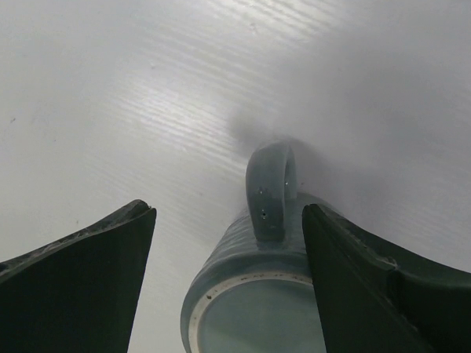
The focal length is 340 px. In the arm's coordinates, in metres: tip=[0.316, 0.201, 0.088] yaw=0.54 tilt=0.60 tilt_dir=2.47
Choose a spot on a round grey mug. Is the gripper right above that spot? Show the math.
Round grey mug: pixel (250, 313)
Where the gripper would land: (255, 158)
Error right in the image ≈ 0.013 m
Error up in the image ≈ -0.052 m
Image right, in the arm's axes = (cos(yaw), sin(yaw)) = (cos(0.54), sin(0.54)) = (0.858, 0.514)
Image up, in the arm's axes = (-sin(yaw), cos(yaw)) = (-0.514, 0.858)
Move = error right * image right + error up * image up = 0.013 * (0.858, 0.514) + (-0.052) * (-0.514, 0.858) = (0.038, -0.038) m
Target = tip + move = (0.316, 0.201) + (0.038, -0.038) = (0.354, 0.163) m
Distance to move = sqrt(0.038^2 + (-0.038)^2) = 0.054 m
Lined up (within 0.02 m)? 0.054 >= 0.02, so no
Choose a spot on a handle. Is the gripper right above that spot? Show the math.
Handle: pixel (271, 187)
Where the gripper would land: (255, 158)
Error right in the image ≈ 0.018 m
Error up in the image ≈ 0.007 m, after correcting for the viewing angle (in raw pixels, the point is below the landing spot)
Image right, in the arm's axes = (cos(yaw), sin(yaw)) = (cos(0.54), sin(0.54)) = (0.858, 0.514)
Image up, in the arm's axes = (-sin(yaw), cos(yaw)) = (-0.514, 0.858)
Move = error right * image right + error up * image up = 0.018 * (0.858, 0.514) + 0.007 * (-0.514, 0.858) = (0.012, 0.015) m
Target = tip + move = (0.316, 0.201) + (0.012, 0.015) = (0.328, 0.216) m
Distance to move = sqrt(0.012^2 + 0.015^2) = 0.019 m
Lined up (within 0.02 m)? 0.019 < 0.02, so yes
